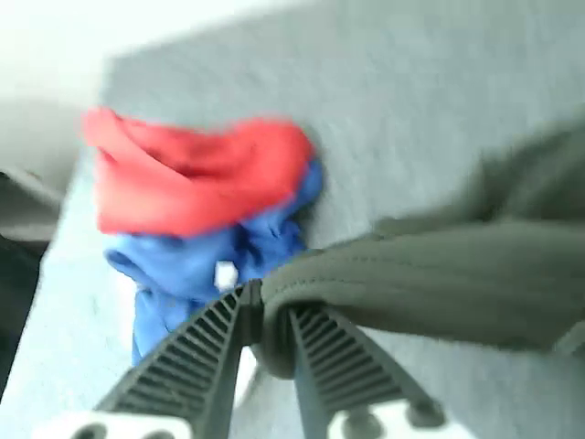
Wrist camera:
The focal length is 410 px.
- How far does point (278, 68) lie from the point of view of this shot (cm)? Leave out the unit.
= 47.6
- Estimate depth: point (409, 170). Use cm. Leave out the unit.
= 36.1
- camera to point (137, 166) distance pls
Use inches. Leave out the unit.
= 13.3
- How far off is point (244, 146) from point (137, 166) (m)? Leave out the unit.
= 0.092
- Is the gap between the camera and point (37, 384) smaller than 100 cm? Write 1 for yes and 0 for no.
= 1
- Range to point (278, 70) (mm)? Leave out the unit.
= 474
